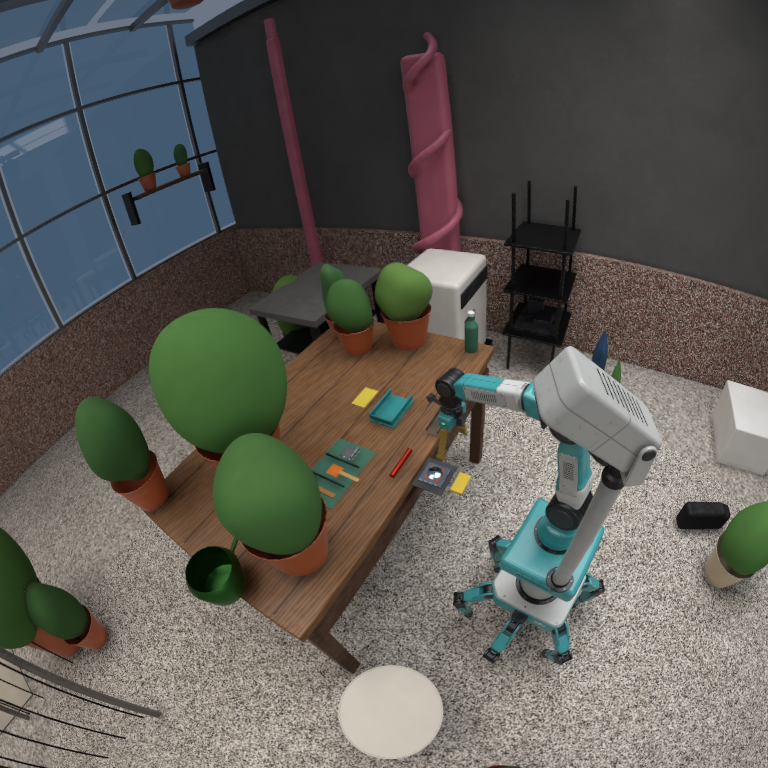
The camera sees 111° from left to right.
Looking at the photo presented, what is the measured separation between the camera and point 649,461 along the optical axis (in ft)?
1.862

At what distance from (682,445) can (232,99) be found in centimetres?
539.8

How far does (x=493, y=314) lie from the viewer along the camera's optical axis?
3525 mm

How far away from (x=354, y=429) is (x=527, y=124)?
2.521 m

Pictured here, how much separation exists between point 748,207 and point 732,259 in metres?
0.431

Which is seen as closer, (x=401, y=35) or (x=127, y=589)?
(x=127, y=589)

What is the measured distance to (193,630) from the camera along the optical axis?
175.9 centimetres

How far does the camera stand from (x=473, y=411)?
2.213 m

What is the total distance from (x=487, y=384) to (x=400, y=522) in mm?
694

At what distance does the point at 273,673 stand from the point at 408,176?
12.180 ft

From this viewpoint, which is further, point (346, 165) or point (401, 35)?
point (346, 165)

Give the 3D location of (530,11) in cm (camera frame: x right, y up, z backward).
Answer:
(102.0, 259.2, -176.0)

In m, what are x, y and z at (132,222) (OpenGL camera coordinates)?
(-2.524, 1.621, -3.206)

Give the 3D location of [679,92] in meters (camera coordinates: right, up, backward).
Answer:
(1.967, 1.940, -1.605)

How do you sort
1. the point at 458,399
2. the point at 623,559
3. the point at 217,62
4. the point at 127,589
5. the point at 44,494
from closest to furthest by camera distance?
the point at 458,399 < the point at 623,559 < the point at 127,589 < the point at 44,494 < the point at 217,62

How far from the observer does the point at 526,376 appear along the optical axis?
10.129ft

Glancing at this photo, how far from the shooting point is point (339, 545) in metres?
1.232

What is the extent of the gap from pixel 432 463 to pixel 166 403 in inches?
36.72

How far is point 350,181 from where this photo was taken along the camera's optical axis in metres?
3.470

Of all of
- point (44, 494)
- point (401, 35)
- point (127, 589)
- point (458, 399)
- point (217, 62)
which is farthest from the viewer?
point (217, 62)

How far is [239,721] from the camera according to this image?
135.8 centimetres

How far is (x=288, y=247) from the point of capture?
4.357 metres

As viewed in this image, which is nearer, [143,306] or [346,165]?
[346,165]
